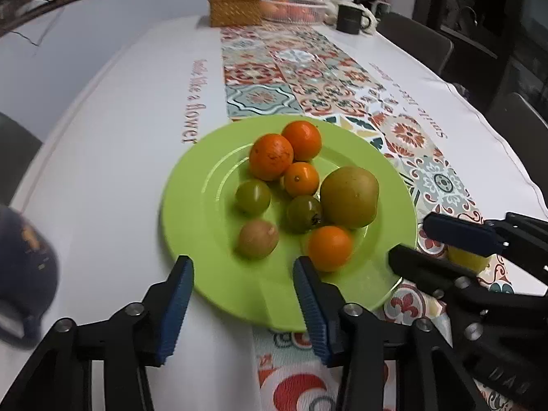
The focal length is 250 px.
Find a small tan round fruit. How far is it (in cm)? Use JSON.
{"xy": [258, 235], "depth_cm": 16.8}
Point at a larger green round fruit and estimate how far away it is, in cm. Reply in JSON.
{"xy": [349, 192], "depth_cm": 16.9}
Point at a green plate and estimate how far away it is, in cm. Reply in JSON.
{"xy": [201, 220], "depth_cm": 19.8}
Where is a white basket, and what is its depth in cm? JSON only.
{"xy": [283, 9], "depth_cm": 64.5}
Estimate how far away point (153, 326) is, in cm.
7.2
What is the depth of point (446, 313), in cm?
14.3
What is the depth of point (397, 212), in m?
0.193
